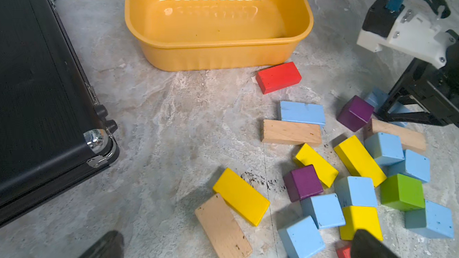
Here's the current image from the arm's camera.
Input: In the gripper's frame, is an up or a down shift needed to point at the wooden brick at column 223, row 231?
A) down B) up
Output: A)
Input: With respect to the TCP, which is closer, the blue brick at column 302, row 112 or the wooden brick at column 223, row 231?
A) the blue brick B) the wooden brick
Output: B)
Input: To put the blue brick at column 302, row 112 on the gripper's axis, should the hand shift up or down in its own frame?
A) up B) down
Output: B)
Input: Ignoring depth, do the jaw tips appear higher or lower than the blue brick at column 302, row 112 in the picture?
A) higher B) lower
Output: B)
